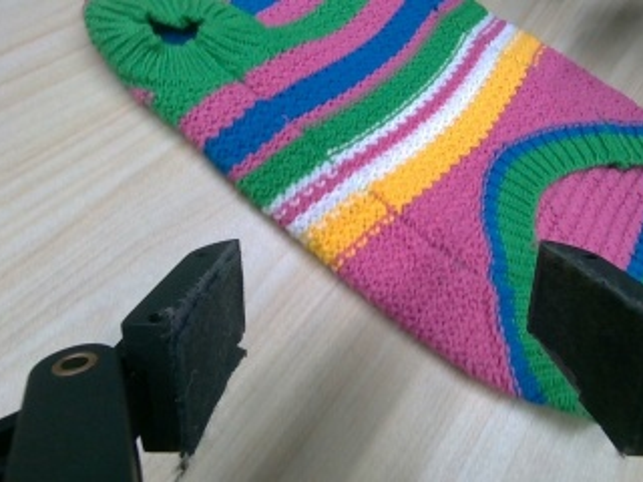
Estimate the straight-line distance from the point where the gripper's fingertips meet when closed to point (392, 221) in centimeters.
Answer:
4.4

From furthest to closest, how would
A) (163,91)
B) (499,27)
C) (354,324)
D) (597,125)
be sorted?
1. (499,27)
2. (597,125)
3. (163,91)
4. (354,324)

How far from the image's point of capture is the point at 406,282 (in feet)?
0.472

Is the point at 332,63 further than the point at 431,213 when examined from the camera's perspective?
Yes

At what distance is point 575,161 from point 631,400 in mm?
139

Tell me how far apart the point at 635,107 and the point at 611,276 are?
16.9 cm

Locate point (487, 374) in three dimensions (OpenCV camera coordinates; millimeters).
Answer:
(52, 42, 132)

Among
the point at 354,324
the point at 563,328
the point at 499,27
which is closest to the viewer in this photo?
the point at 563,328

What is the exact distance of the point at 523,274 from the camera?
150 mm

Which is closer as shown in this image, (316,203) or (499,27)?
(316,203)

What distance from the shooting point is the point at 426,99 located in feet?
0.605

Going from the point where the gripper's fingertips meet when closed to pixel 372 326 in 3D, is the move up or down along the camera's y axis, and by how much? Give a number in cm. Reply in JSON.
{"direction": "down", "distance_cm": 2.0}

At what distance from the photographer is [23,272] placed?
0.138 meters

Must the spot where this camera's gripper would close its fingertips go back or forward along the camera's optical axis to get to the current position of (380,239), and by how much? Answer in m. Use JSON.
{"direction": "forward", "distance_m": 0.037}

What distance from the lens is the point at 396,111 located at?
179 mm

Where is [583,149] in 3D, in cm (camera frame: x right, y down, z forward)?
(11.4, -4.0, 18.2)

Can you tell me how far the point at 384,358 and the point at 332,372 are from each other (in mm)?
17

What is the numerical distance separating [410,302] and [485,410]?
41 mm

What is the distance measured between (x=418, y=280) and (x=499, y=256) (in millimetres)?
32

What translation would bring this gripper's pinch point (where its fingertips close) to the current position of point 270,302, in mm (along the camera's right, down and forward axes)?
(-33, 12, 29)

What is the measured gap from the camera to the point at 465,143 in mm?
175

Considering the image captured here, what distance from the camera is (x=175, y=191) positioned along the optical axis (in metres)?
0.156

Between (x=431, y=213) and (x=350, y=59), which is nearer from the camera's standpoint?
(x=431, y=213)

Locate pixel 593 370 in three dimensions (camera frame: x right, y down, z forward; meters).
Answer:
(0.050, 0.024, 0.076)

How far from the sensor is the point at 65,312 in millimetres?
134

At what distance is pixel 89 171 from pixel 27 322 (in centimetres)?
5.4

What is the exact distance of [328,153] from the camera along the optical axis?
16.3cm
